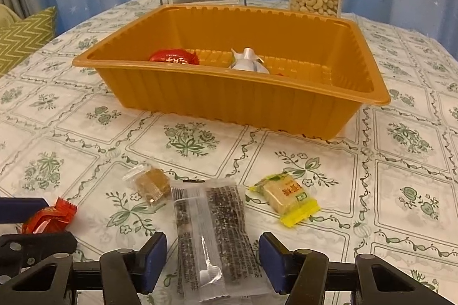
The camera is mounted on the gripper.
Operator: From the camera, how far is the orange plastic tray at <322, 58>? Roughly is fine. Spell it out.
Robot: thirty-three centimetres
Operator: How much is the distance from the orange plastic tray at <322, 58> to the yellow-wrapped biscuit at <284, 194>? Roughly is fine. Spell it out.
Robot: twenty-four centimetres
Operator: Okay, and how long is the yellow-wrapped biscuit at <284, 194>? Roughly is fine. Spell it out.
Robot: four centimetres
